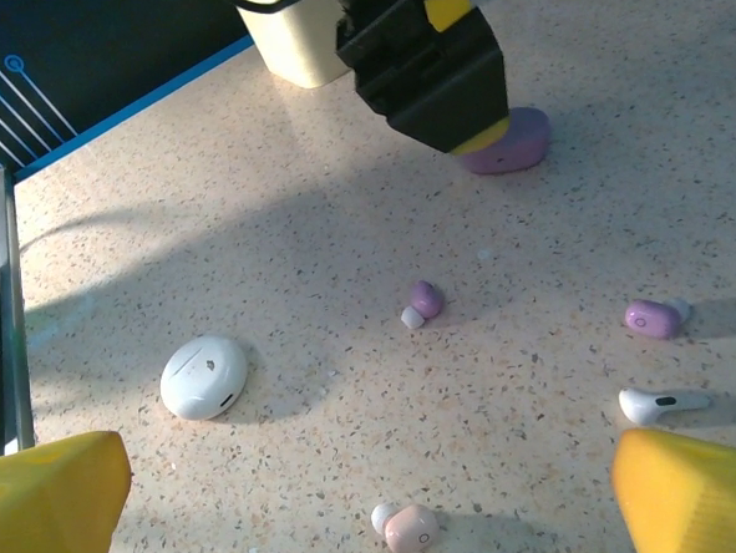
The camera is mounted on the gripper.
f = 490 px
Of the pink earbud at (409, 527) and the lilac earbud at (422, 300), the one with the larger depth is the lilac earbud.
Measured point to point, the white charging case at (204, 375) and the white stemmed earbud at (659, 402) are 214 mm apart.
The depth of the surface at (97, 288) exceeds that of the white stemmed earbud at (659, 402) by 178 mm.
